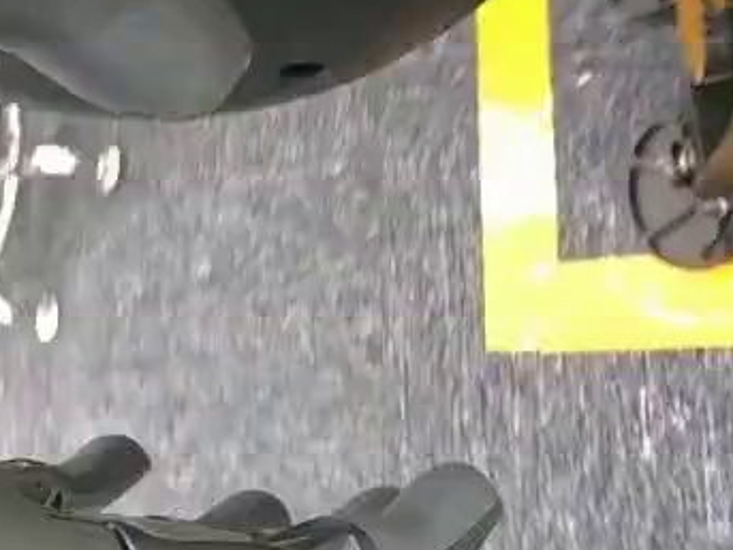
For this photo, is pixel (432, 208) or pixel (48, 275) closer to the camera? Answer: pixel (432, 208)
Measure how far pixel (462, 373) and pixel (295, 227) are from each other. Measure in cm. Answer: 26.3
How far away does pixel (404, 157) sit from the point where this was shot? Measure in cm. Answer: 87.9
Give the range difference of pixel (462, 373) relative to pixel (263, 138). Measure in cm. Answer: -22.4
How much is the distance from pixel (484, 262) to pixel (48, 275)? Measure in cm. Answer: 76.1
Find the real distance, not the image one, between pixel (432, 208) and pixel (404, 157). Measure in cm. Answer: 6.3
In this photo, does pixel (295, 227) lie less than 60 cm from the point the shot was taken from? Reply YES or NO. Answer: NO
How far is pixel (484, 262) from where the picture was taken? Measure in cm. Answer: 80.1
